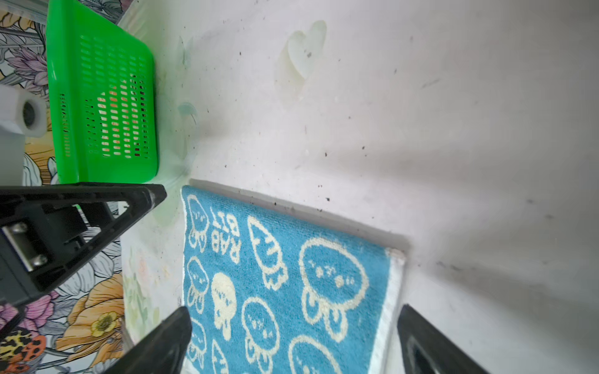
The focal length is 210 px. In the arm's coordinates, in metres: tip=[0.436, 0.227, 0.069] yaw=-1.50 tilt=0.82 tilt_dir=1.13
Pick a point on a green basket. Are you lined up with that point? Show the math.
Green basket: at (100, 64)
Where the gripper would land if it went straight down: (351, 273)
Error right in the picture ≈ -0.299 m
Error up in the picture ≈ 0.189 m
Picture right, in the arm's axes = (cos(yaw), sin(yaw)) = (cos(-1.50), sin(-1.50)) = (0.071, -0.997)
Picture up, in the arm's axes = (-sin(yaw), cos(yaw)) = (0.997, 0.071)
Move = error right * picture right + error up * picture up = -0.299 * (0.071, -0.997) + 0.189 * (0.997, 0.071) = (0.167, 0.312) m
New position = tip + move = (0.436, 0.227) + (0.167, 0.312) = (0.603, 0.539) m
Length of the move = sqrt(0.167^2 + 0.312^2) = 0.354 m
Lined up (within 0.02 m)? 0.354 >= 0.02, so no
